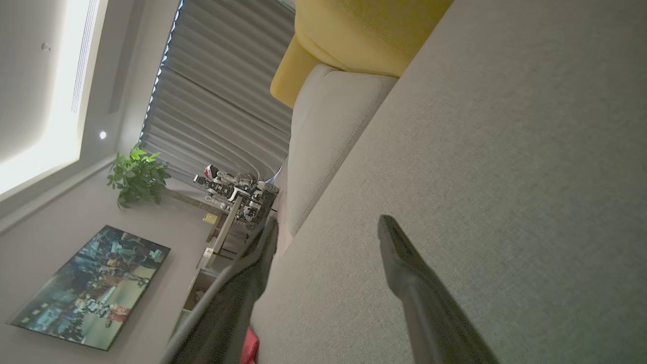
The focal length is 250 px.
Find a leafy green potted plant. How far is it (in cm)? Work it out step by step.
Pixel: (136, 176)
Edges: (126, 207), (148, 152)
Apparent span = sqrt((148 - 126)**2 + (207 - 152)**2) = 59 px
Physical span ~ 67.1 cm
Depth = focal length * physical span / apparent span = 250 * 67.1 / 59 = 284.3 cm
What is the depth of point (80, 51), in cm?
223.5
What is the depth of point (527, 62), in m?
0.198
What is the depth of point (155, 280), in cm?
232.3
